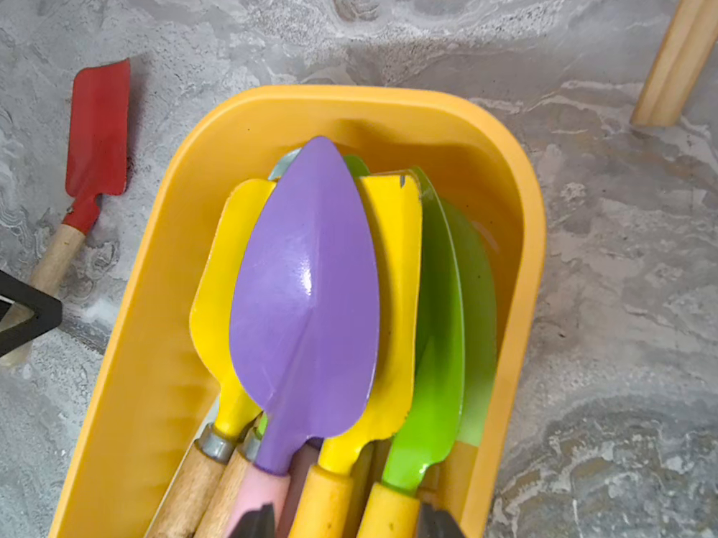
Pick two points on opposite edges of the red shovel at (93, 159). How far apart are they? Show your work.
Physical span: about 13.6 cm
Opposite edges: (70, 263), (116, 62)
Apparent span = sqrt((116 - 70)^2 + (263 - 62)^2) = 206 px
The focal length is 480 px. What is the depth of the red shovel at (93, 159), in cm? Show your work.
Depth = focal length * physical span / apparent span = 480 * 13.6 / 206 = 31.7 cm
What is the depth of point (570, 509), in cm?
17.6
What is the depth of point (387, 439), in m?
0.176
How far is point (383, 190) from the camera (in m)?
0.165
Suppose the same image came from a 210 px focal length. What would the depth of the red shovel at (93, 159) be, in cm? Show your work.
Depth = focal length * physical span / apparent span = 210 * 13.6 / 206 = 13.9 cm
